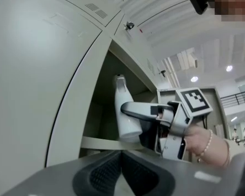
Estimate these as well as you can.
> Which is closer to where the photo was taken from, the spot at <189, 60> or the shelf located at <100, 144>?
the shelf located at <100, 144>
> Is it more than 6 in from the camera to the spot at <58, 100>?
Nope
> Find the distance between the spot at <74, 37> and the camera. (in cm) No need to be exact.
Approximately 10 cm.
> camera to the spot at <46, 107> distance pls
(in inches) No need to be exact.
Its depth is about 2 in.
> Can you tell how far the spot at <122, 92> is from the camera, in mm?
229 mm, roughly.
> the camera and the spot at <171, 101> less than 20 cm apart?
Yep
